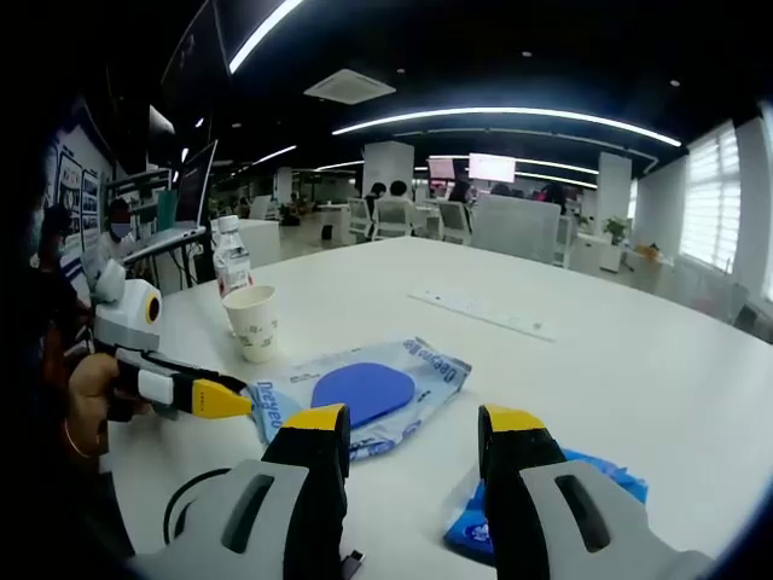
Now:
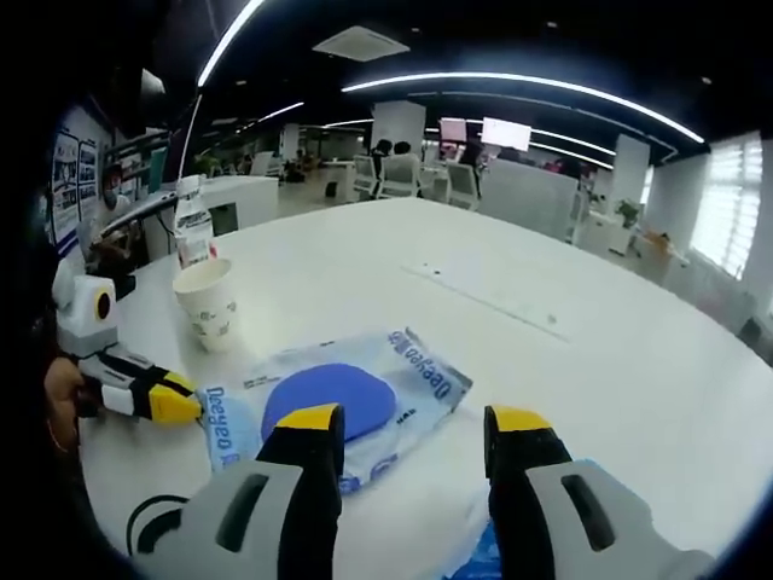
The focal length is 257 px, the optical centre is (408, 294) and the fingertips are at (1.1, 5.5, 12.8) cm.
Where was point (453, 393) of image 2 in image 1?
[458, 376]
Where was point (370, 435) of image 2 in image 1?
[398, 410]
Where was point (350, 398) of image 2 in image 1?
[378, 386]
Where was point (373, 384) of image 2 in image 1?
[396, 376]
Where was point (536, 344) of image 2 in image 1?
[524, 345]
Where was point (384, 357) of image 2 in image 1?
[402, 357]
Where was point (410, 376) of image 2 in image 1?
[424, 369]
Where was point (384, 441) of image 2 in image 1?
[408, 414]
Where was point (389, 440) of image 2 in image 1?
[412, 413]
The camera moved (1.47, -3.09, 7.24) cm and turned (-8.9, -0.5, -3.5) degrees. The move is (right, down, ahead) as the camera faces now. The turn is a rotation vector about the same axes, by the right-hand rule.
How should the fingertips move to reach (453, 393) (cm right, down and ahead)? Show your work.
Match in image 1: (458, 376)
Lens distortion: small
With the camera's turn undone = (458, 376) rotated by (8.9, 0.5, 3.5) degrees = (455, 337)
Parallax in y = 337 - 393 = -56 px
Pixels from centre = 337 - 294 = 43 px
Depth = (focal length * move down - pixels from centre * move ahead) / parallax = (257 * (-3.09) - 43 * 7.24) / (-56) = (-794.13 - 311.32) / (-56) = -1105.45 / (-56) = 19.7 cm
Right of the camera: about 3.7 cm
Down from the camera: about 8.1 cm
Offset = (right, down, depth) - fingertips = (3.7, 8.1, 19.7) - (1.1, 5.5, 12.8) = (2.6, 2.6, 6.9) cm
If I closed now, would that point be between the fingertips? no
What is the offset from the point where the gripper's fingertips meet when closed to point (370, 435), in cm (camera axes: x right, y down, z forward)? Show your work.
Match in image 1: (398, 410)
Lens distortion: too large to triangulate
Depth by eye: about 16.4 cm
Right of the camera: about -2.8 cm
Down from the camera: about 10.2 cm
Offset = (right, down, depth) - fingertips = (-2.8, 10.2, 16.4) - (1.1, 5.5, 12.8) = (-3.9, 4.7, 3.6) cm
If I closed now, would that point be between the fingertips? no
